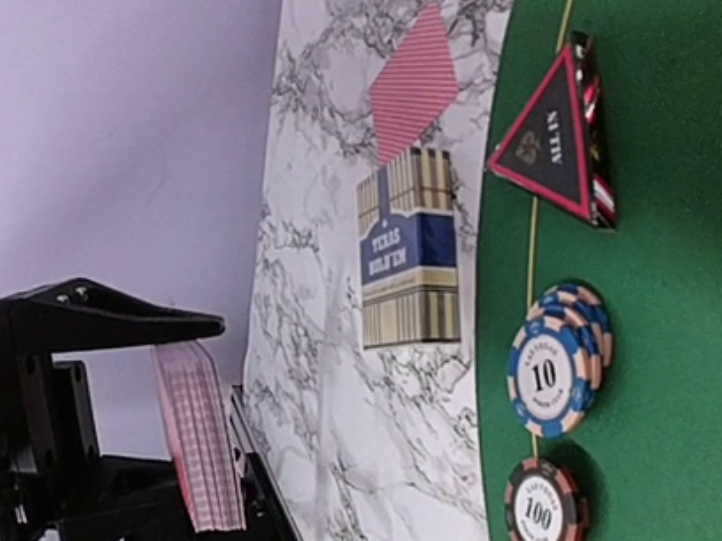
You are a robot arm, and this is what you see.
Prompt: What's the as-the-crow-flies distance from the point at (0, 7) to the point at (161, 62)?
1) 30 mm
2) 54 mm
3) 98 mm
4) 177 mm
Response: 4

Prompt: Compared to the point at (73, 296), how much farther from the lens is the point at (425, 76)?
1) 149 mm
2) 79 mm
Response: 2

Prompt: Between the point at (464, 174) and the point at (160, 227), which is further from where the shot was taken?
1) the point at (160, 227)
2) the point at (464, 174)
Response: 1

